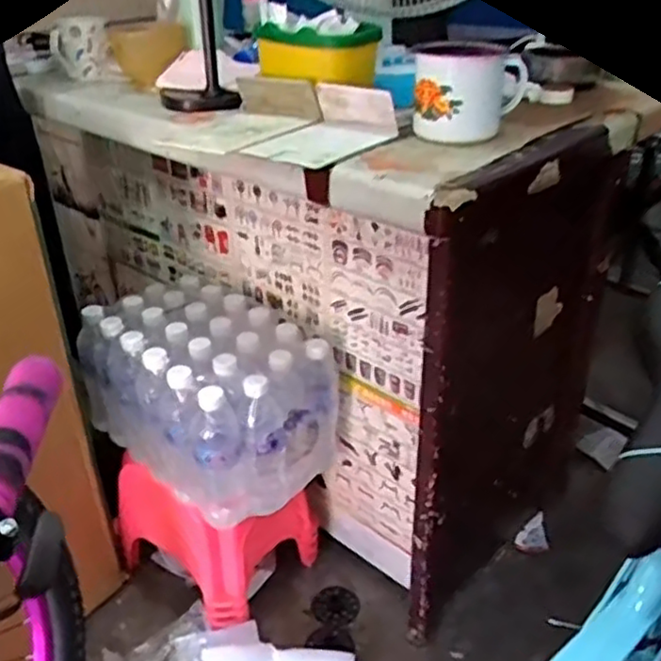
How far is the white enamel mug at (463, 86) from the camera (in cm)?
79.1
